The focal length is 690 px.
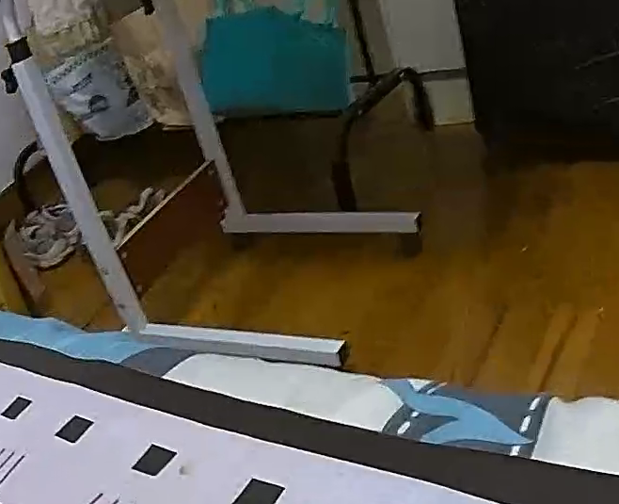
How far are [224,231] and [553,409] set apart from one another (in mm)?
1103

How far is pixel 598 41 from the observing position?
44.66 inches

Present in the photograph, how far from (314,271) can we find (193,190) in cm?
25.4

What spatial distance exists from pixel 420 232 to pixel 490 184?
0.203 metres

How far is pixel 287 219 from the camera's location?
126.2 cm

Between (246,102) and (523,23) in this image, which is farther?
(246,102)

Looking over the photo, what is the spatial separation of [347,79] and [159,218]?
514 mm

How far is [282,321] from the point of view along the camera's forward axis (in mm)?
1096

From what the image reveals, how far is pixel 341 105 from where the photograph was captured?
1.392 metres

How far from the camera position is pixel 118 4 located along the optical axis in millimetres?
1389

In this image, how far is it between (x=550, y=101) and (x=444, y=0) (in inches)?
13.26

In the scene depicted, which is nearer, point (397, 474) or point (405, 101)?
point (397, 474)

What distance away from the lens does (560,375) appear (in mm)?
844

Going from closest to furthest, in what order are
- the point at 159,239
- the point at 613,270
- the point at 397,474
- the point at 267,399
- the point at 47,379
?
the point at 397,474 < the point at 267,399 < the point at 47,379 < the point at 613,270 < the point at 159,239

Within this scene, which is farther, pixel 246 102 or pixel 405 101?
pixel 405 101

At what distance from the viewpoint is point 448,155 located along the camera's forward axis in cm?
143.5

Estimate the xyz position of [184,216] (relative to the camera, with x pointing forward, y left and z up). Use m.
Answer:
(1.187, 0.211, 0.064)

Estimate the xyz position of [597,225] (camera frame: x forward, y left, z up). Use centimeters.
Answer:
(109.4, -47.1, 5.5)

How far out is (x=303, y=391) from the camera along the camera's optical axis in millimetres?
301

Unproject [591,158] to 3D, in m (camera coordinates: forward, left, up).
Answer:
(1.286, -0.538, 0.196)

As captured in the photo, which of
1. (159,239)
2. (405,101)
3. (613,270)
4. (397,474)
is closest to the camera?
(397,474)

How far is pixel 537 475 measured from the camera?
21.8 cm

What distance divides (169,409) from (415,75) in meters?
1.304
